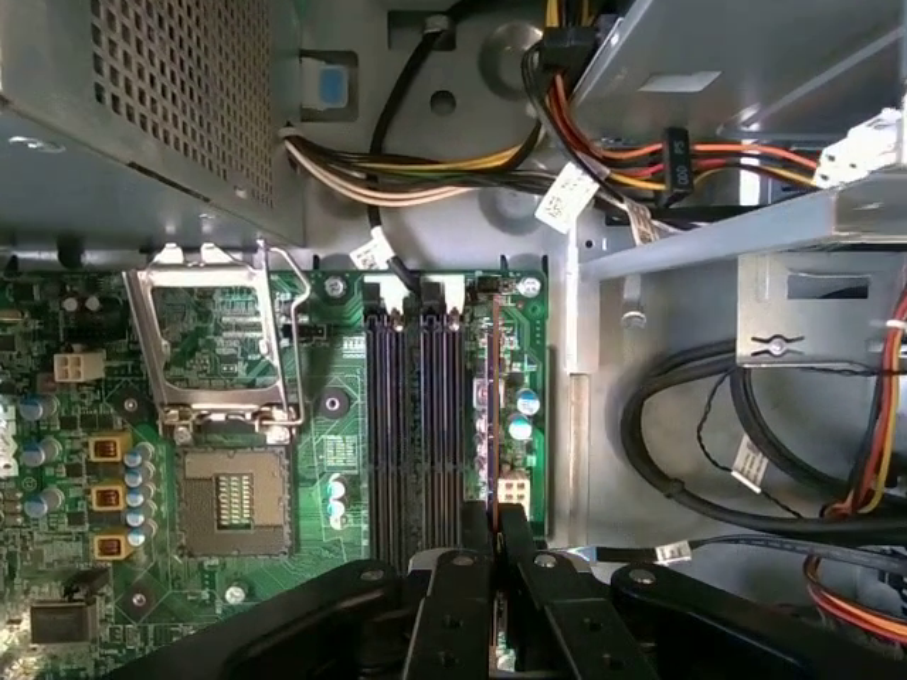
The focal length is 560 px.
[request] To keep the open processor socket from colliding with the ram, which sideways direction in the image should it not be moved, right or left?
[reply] right
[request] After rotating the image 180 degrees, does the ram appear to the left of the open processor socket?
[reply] yes
